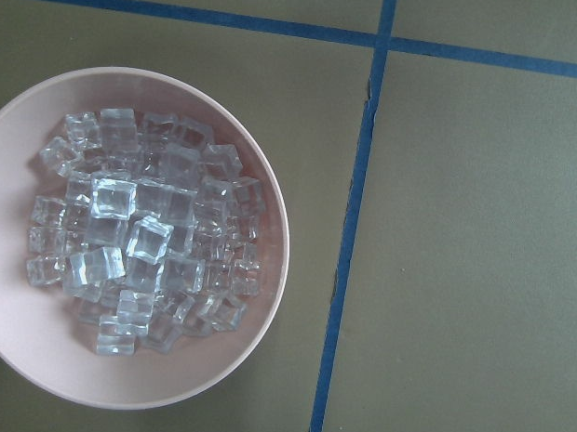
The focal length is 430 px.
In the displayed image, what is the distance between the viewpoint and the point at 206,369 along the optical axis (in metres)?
0.279

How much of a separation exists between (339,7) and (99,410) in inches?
14.91

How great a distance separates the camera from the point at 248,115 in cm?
33.5

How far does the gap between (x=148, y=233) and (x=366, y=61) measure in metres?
0.203

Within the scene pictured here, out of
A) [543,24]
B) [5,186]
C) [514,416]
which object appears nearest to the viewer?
[5,186]

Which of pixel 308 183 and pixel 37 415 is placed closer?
pixel 308 183

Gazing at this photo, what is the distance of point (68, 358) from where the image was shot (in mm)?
287

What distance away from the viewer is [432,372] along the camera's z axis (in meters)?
0.347

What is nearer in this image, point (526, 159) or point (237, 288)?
point (237, 288)

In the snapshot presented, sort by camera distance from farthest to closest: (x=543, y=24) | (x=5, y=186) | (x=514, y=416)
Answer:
(x=514, y=416) → (x=543, y=24) → (x=5, y=186)

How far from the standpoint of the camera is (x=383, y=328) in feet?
1.134

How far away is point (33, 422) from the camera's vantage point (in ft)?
1.200

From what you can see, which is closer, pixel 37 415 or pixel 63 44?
pixel 63 44

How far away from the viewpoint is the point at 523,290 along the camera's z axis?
33.8cm

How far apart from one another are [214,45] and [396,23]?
13.9 cm

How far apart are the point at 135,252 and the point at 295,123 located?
152 millimetres

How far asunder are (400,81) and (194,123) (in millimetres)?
158

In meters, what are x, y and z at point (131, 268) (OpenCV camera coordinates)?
(-0.107, 0.036, 0.294)

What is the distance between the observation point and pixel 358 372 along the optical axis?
0.350 m

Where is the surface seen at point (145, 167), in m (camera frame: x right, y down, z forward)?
(-0.097, -0.033, 0.291)

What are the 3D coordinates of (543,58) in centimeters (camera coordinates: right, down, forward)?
(19.0, -11.8, 32.1)

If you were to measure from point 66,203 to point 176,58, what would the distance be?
0.450 feet

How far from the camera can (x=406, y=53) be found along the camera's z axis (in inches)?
12.79
